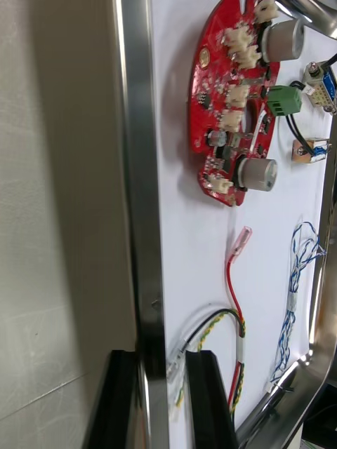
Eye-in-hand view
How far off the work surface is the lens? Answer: 10.7 centimetres
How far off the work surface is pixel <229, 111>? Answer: 2.4 centimetres
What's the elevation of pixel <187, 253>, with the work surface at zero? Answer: 0.0 centimetres
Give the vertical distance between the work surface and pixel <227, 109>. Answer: 2.3 centimetres
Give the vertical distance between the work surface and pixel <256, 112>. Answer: 1.6 centimetres
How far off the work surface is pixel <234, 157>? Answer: 1.9 centimetres
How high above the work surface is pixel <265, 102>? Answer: 1.5 centimetres
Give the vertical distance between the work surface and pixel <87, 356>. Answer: 0.0 centimetres
